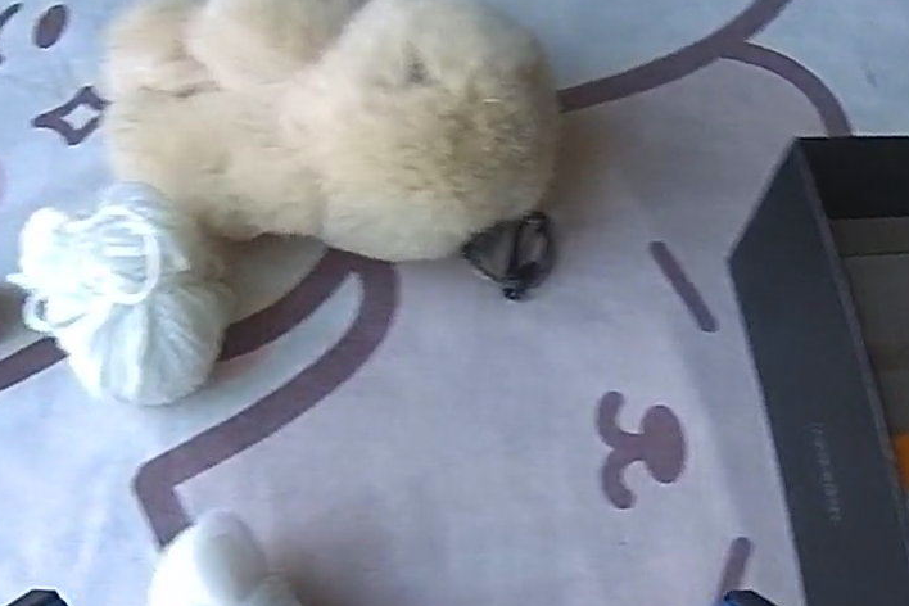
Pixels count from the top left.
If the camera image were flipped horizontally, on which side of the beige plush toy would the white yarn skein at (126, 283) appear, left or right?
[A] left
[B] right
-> [B]
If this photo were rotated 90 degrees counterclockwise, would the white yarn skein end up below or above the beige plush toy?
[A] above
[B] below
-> [B]
